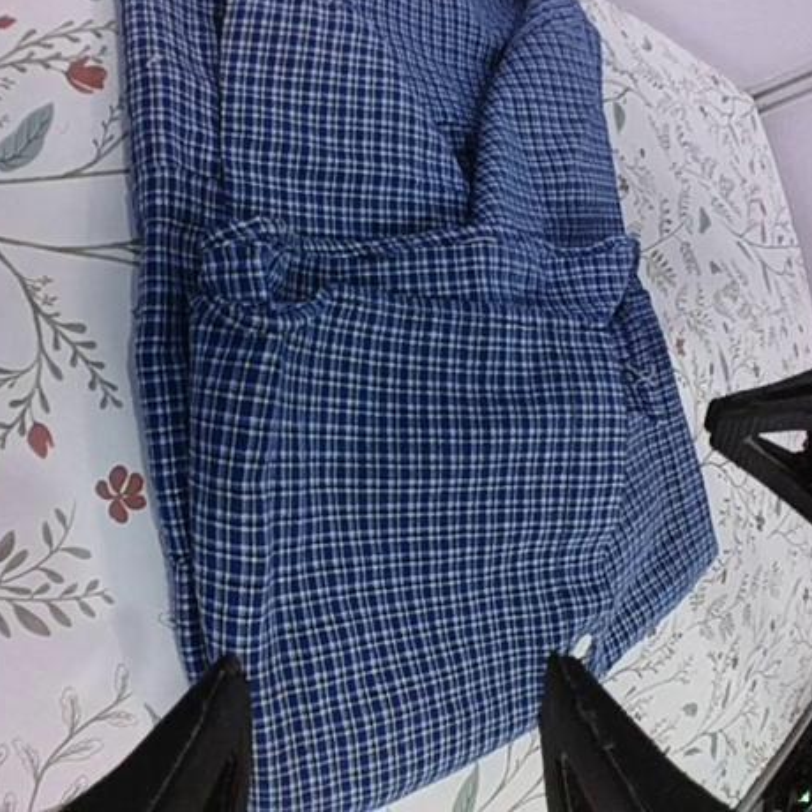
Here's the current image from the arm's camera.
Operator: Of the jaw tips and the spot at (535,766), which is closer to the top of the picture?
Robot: The jaw tips are closer to the top edge than the spot at (535,766).
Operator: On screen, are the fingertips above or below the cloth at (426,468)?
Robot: The fingertips appear below the cloth at (426,468) in the picture.
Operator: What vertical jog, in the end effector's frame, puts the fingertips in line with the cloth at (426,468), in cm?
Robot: You'd move 2.6 centimetres down.
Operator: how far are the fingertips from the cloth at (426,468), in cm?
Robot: 11.0 centimetres from the fingertips.
